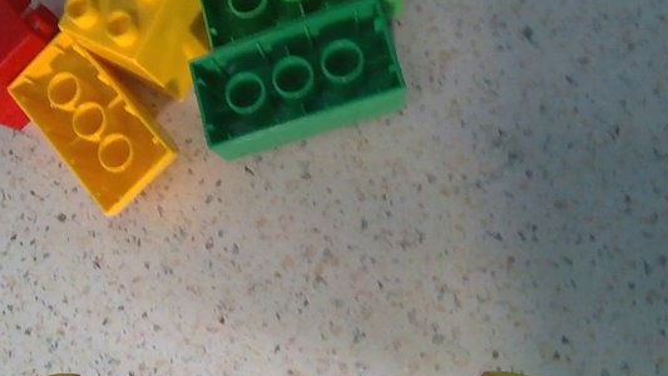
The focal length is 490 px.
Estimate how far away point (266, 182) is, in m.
0.177
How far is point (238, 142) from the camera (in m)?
0.156
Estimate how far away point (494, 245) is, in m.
0.158
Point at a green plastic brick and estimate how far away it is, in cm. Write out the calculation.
Location: (316, 74)
Edges: (201, 108), (394, 49)
Size in pixels = sqrt((394 - 201)^2 + (108 - 49)^2) = 202 px
Physical size ≈ 6.3 cm
Distance from the camera = focal length * physical size / size in pixels = 490 * 6.3 / 202 = 15.3 cm
